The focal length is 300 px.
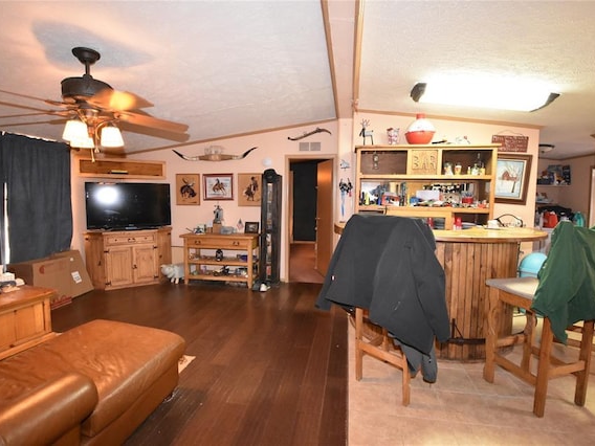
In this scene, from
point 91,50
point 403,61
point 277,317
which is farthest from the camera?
point 277,317

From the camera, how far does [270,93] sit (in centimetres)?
325

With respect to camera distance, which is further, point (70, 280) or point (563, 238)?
point (70, 280)

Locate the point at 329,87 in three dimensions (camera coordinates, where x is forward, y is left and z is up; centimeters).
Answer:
(324, -34, 146)

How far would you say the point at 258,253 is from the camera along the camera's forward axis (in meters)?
4.84

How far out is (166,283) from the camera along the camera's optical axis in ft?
15.6

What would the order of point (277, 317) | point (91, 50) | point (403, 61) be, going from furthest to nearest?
1. point (277, 317)
2. point (403, 61)
3. point (91, 50)

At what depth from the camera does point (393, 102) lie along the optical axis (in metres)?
3.53

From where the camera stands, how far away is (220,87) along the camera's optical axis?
2927 millimetres

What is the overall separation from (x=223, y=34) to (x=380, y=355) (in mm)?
2477

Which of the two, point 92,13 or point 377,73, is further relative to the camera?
point 377,73

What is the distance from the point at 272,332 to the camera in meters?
3.07

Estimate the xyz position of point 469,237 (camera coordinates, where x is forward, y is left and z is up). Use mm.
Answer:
(2215, -1269, -104)

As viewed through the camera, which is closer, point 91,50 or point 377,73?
point 91,50

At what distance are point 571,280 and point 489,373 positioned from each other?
0.93 m

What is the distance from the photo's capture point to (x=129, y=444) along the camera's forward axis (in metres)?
1.67

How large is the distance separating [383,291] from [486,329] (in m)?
1.20

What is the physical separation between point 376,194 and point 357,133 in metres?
0.86

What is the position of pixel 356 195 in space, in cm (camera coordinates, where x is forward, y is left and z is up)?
(385, -76, 36)

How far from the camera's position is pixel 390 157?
3.95m

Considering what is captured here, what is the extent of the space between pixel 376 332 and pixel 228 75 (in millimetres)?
2655

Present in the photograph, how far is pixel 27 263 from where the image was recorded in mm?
3593

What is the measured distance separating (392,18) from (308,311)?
9.82ft
